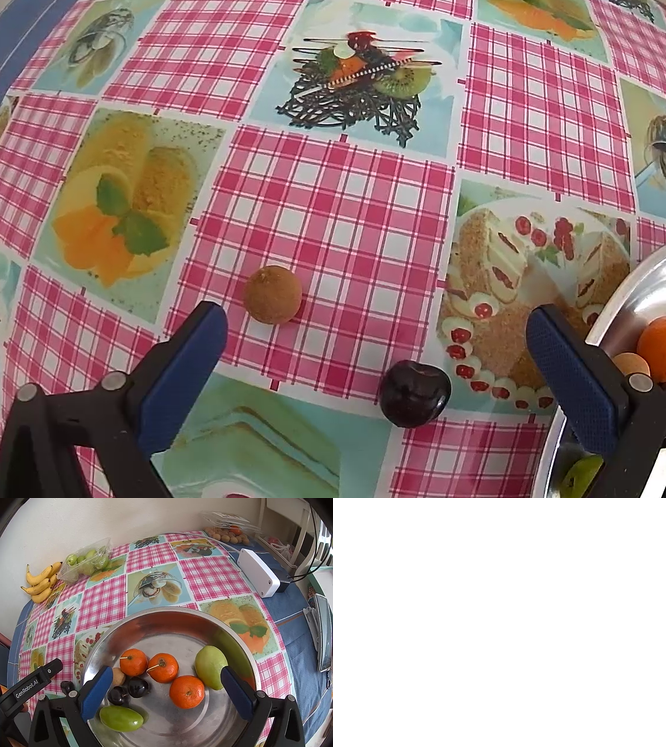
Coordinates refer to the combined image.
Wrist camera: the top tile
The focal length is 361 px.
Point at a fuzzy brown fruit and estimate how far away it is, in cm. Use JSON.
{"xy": [272, 293], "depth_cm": 13.8}
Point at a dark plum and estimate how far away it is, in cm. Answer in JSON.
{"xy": [415, 392], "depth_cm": 12.5}
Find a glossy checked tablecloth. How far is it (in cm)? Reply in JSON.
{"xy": [339, 208], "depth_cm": 17.6}
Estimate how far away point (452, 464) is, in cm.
12.9
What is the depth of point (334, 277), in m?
0.16
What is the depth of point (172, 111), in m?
0.19
